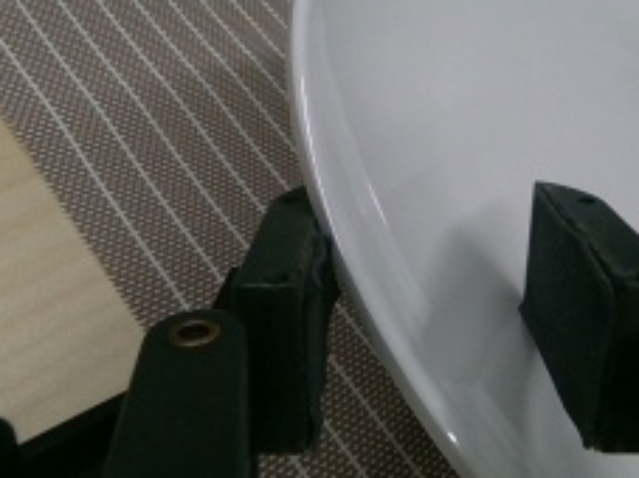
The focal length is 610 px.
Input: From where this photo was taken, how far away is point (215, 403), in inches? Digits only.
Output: 2.4
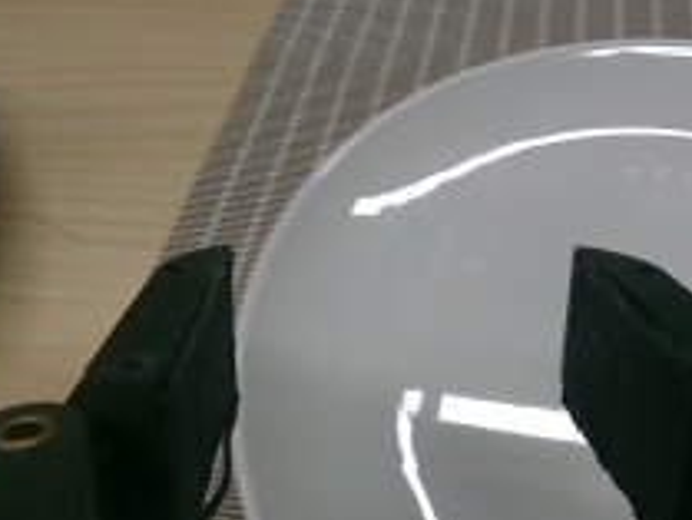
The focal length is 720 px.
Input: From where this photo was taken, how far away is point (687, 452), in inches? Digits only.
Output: 2.7
